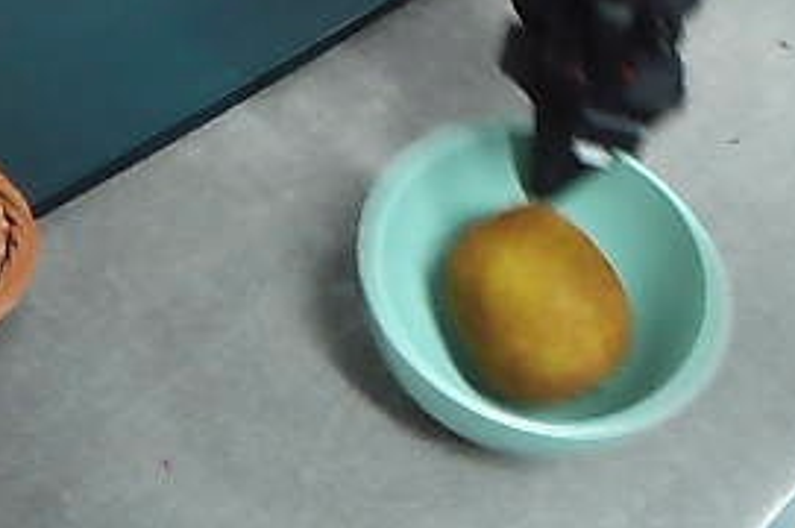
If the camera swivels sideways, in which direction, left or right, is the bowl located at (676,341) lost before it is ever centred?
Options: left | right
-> left
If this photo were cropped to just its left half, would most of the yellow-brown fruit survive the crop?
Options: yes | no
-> no
